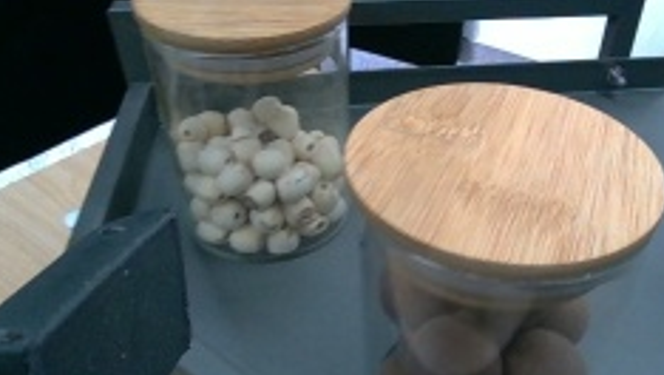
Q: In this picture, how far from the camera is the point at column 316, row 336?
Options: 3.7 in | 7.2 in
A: 7.2 in
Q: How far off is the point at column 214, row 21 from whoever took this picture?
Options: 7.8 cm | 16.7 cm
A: 16.7 cm
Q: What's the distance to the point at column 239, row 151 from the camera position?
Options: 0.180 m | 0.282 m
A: 0.180 m
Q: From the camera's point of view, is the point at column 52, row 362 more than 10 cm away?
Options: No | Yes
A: No
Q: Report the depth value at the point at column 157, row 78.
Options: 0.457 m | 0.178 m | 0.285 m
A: 0.178 m
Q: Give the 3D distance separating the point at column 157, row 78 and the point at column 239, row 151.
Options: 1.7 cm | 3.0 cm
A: 3.0 cm
